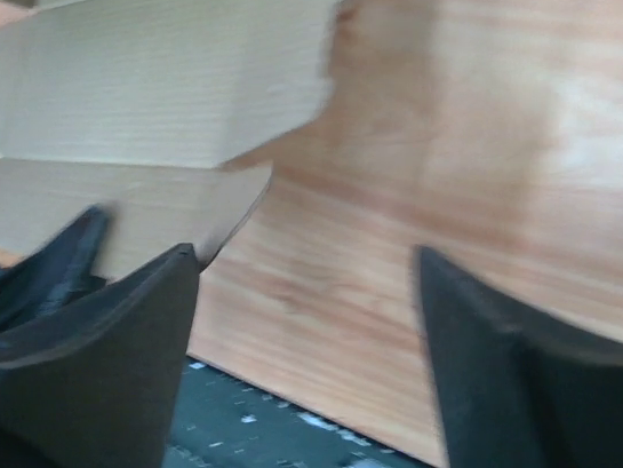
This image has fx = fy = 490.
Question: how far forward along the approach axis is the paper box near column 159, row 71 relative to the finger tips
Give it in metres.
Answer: ~0.138 metres

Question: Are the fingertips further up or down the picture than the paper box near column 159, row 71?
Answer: down

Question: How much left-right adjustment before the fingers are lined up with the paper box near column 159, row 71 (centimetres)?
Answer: left by 7.4 centimetres

